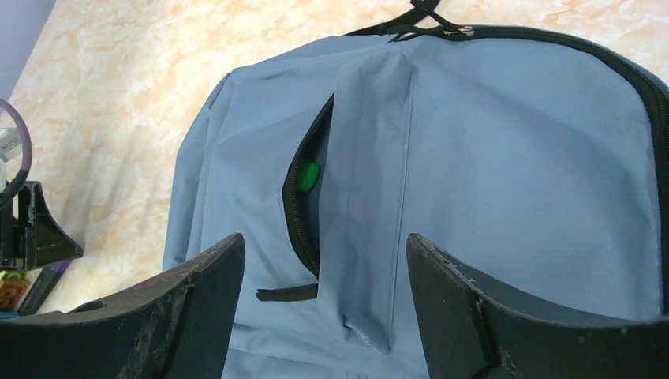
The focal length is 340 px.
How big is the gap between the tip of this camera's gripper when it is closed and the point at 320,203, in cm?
10.4

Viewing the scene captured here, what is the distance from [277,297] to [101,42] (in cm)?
60.5

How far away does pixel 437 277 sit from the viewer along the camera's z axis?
0.105 m

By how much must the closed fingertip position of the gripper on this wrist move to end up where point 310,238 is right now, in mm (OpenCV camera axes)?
(-13, 12, 95)

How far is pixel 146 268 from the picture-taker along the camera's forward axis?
0.418 m

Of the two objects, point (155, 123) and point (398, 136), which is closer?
point (398, 136)

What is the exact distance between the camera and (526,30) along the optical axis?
10.41 inches

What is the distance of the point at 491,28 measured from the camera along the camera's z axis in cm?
27.5

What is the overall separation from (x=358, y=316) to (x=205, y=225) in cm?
16.9

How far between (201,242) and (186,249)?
0.088ft

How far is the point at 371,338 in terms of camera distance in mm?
223

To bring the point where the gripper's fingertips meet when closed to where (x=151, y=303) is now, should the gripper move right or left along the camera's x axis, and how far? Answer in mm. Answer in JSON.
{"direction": "left", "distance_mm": 35}

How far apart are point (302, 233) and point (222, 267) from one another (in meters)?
0.110

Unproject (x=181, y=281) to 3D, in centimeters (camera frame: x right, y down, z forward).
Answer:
(-4.0, 2.3, 8.8)

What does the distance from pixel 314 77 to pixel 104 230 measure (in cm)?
36.5

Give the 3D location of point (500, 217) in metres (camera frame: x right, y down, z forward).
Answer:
(0.114, 0.018, 0.233)

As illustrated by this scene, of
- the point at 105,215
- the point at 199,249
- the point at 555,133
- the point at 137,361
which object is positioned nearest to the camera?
the point at 137,361

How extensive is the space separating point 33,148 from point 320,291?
0.604 meters

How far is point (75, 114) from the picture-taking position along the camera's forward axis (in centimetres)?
54.9

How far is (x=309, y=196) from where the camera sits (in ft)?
0.857

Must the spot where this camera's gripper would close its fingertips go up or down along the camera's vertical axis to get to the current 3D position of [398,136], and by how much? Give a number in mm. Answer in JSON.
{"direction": "up", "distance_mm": 64}

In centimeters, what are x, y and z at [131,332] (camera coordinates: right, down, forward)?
(-3.8, 2.6, 6.3)

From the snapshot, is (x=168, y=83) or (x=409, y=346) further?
(x=168, y=83)

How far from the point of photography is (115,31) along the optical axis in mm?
582

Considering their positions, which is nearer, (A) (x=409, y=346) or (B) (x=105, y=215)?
(A) (x=409, y=346)

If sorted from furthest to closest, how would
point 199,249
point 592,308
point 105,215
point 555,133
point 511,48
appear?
point 105,215 → point 199,249 → point 511,48 → point 555,133 → point 592,308

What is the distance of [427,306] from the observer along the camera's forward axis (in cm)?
11.5
